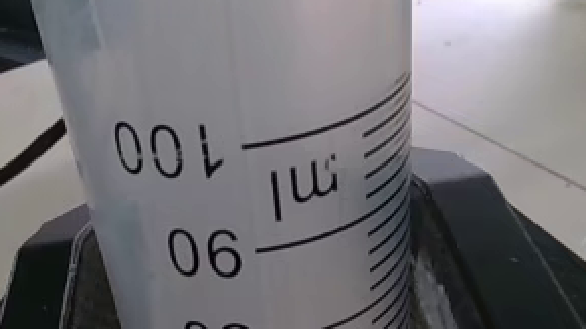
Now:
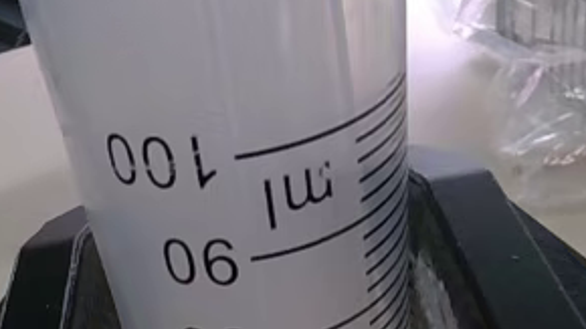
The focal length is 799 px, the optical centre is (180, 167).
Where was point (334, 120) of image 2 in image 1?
moved
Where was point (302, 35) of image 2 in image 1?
moved
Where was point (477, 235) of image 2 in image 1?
on the gripper
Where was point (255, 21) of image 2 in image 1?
moved
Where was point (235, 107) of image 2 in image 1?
moved
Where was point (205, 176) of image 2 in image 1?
moved
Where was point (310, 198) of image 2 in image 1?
moved
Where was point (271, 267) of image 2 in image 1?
moved
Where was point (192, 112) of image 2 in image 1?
moved
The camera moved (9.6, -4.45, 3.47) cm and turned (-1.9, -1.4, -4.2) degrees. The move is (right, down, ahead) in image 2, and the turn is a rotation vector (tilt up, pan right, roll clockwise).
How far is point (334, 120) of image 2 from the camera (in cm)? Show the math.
Same point in image 1: it moved, so can't triangulate
Depth by eye: about 6.6 cm
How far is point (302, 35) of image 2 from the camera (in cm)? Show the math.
Same point in image 1: it moved, so can't triangulate
Depth by eye: about 6.3 cm
